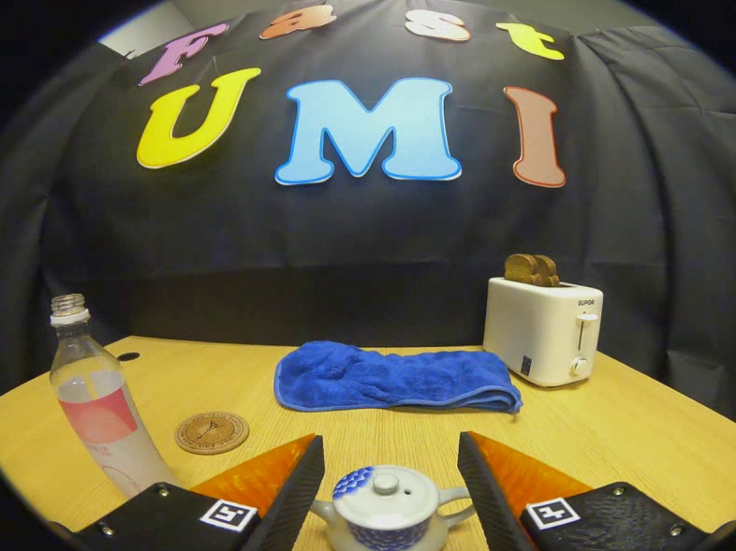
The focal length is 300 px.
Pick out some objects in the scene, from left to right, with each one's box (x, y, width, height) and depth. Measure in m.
- round wooden coaster: [175, 412, 74, 43]; 0.266 m
- blue towel: [274, 341, 248, 72]; 0.393 m
- colorful letter cutout: [274, 78, 188, 107]; 0.475 m
- white toaster: [483, 277, 120, 109]; 0.372 m
- colorful letter cutout: [504, 86, 62, 102]; 0.518 m

